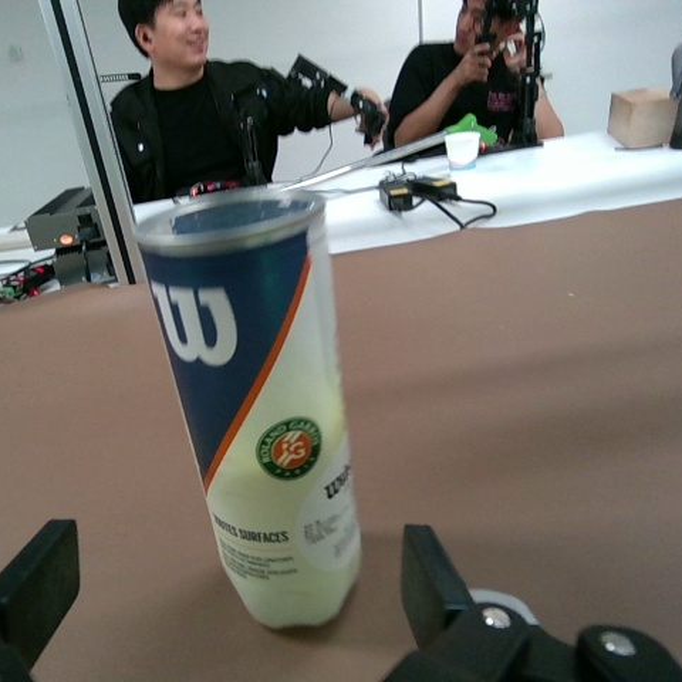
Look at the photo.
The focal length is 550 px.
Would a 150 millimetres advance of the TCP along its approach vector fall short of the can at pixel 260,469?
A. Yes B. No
B

